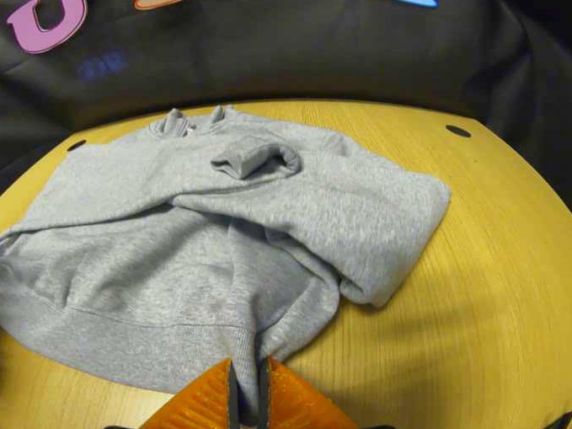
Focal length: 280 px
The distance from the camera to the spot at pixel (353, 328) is 15.7 centimeters.
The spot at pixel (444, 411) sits 10.2 centimeters from the camera.
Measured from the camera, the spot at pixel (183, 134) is 40.5 centimeters away.
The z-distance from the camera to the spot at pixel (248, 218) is 18.5 centimeters.
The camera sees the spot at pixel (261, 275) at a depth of 16.6 centimeters.
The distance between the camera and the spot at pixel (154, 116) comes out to 54.3 centimeters.
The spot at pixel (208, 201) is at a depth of 21.5 centimeters.
